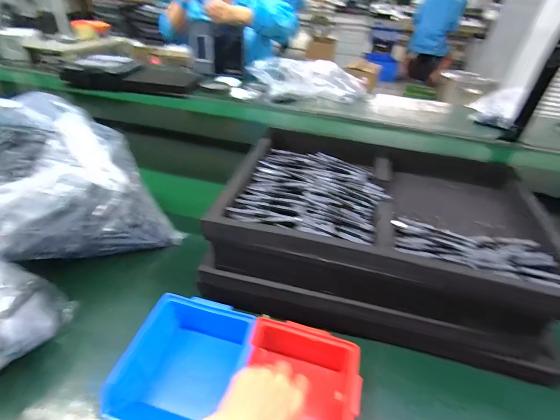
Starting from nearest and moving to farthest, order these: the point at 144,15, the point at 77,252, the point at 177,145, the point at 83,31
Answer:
the point at 77,252 < the point at 177,145 < the point at 83,31 < the point at 144,15

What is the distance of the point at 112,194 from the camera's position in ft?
1.538

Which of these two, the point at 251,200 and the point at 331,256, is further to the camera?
the point at 251,200

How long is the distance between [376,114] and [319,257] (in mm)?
920

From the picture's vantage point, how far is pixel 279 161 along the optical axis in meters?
0.508

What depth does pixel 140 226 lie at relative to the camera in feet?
1.671

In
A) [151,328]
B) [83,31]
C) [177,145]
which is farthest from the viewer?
[83,31]

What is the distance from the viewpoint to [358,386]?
31.8 centimetres

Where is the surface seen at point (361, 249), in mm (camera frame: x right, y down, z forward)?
(97, 47, 363)

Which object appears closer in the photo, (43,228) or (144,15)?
(43,228)

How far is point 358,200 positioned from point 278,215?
0.394 ft

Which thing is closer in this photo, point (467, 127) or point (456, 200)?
point (456, 200)

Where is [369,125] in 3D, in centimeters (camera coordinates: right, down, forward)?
(32.2, -30.5, 111.1)

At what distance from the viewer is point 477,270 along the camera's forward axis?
34.9 cm

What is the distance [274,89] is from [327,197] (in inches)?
32.96

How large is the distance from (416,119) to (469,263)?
884mm

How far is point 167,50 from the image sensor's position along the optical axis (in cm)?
238.2

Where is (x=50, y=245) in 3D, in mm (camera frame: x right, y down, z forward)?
(-312, 49, 419)

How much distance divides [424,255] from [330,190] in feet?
0.508

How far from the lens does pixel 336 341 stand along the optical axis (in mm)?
359

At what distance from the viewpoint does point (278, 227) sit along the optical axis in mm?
380

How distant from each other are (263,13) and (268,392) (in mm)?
1388

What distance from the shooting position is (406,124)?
1093 mm
